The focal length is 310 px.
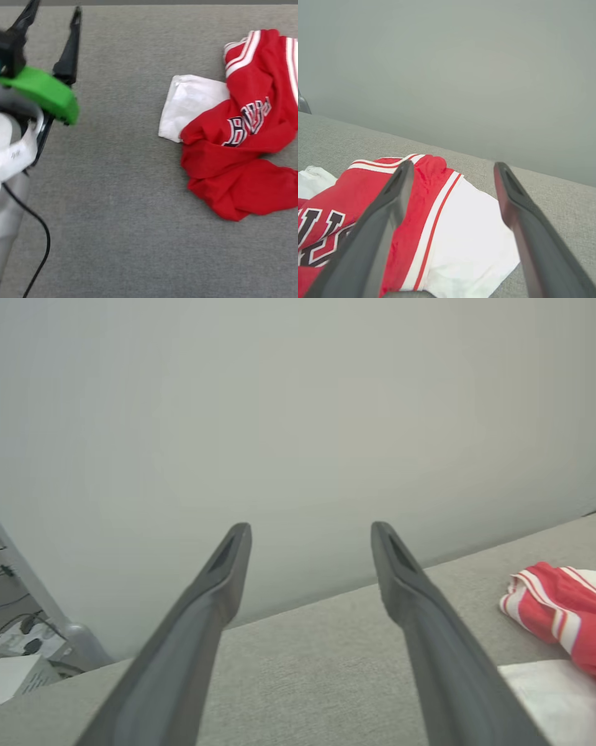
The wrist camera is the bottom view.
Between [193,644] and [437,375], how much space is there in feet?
1.66

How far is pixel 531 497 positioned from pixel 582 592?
389 millimetres

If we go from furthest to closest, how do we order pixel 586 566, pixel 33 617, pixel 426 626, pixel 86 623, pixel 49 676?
pixel 33 617
pixel 49 676
pixel 86 623
pixel 586 566
pixel 426 626

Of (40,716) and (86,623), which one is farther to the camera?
(86,623)

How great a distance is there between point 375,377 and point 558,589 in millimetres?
339

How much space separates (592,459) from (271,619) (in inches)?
28.56

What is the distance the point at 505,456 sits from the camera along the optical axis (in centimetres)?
54.6

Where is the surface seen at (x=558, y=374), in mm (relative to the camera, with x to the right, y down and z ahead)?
(436, -247, 482)

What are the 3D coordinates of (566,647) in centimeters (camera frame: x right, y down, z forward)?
(22.3, 10.4, 24.5)

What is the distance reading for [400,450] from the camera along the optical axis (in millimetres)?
494

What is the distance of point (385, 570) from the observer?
0.09 meters

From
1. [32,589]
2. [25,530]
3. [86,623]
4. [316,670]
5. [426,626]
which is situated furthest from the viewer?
[86,623]

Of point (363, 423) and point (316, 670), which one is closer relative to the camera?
point (316, 670)

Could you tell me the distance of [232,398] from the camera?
0.40 metres

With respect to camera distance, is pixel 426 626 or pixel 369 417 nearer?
pixel 426 626

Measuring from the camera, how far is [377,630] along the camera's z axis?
319 mm

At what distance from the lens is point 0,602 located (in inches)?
39.63

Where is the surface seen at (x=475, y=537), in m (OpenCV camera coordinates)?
(0.375, 0.032, 0.635)

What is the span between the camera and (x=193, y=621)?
2.74 inches

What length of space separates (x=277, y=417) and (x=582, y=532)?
47.3 cm

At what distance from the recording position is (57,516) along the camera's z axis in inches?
17.17

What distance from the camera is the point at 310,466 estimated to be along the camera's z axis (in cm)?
47.5

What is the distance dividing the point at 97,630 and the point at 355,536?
0.51m
